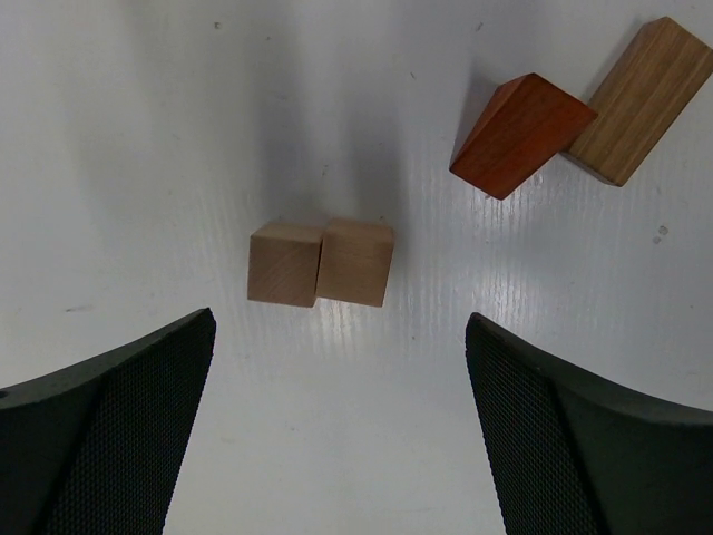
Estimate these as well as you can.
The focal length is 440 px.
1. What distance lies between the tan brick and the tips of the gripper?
Approx. 150 mm
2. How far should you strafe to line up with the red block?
Right: 69 mm
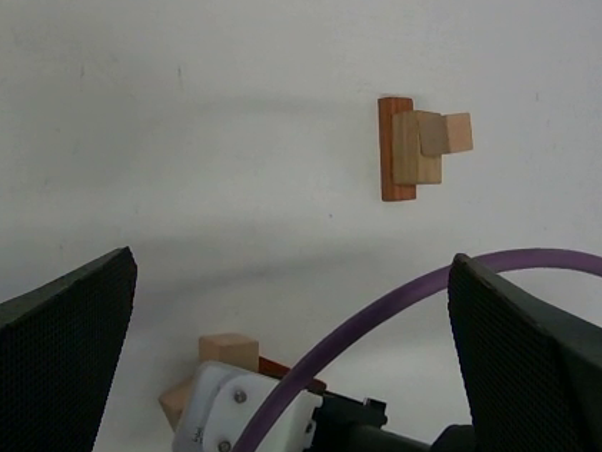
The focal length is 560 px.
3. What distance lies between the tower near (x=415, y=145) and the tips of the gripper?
Approx. 318 mm
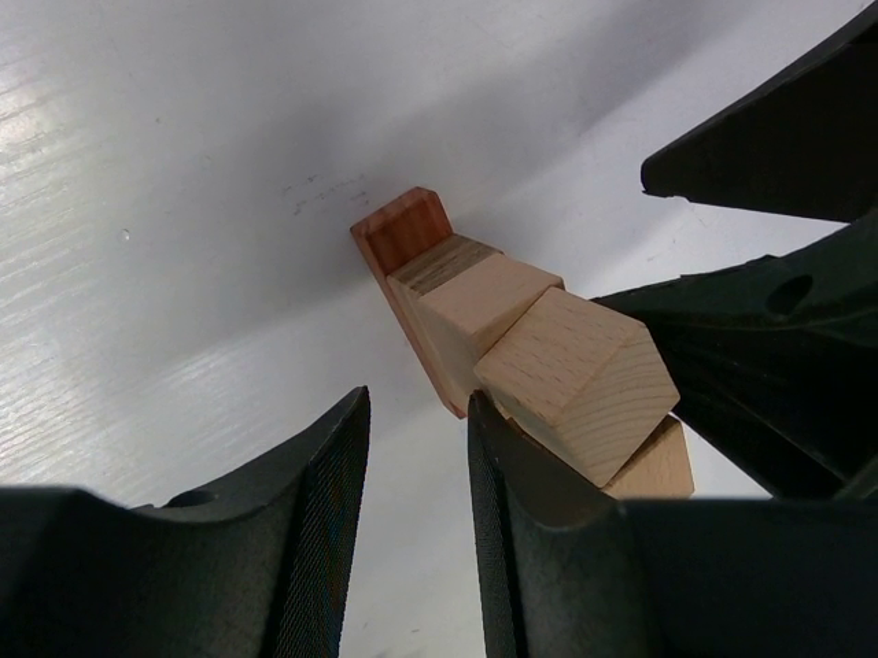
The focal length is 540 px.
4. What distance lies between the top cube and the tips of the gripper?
Approx. 51 mm
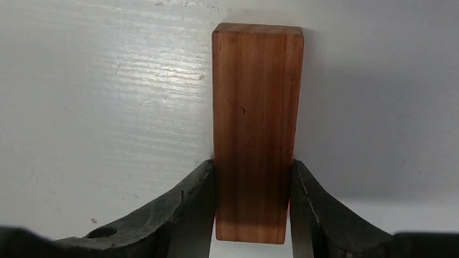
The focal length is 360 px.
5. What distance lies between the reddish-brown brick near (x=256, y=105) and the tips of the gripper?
Approx. 37 mm
